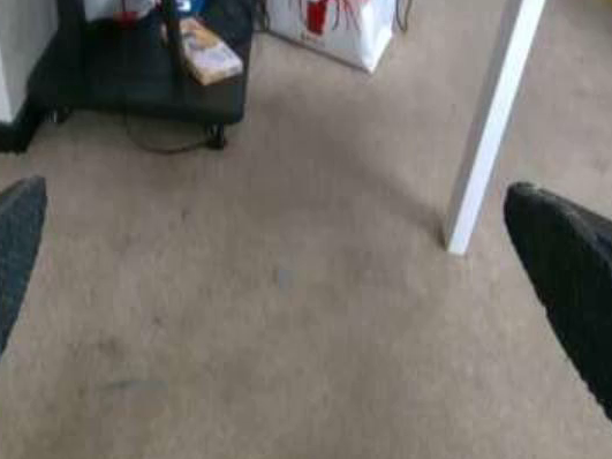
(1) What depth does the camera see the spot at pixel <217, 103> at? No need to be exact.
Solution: 104 cm.
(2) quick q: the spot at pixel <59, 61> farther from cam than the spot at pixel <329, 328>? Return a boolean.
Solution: True
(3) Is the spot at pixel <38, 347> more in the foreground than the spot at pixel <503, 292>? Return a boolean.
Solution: True
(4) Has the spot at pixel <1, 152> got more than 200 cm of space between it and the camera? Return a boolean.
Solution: False
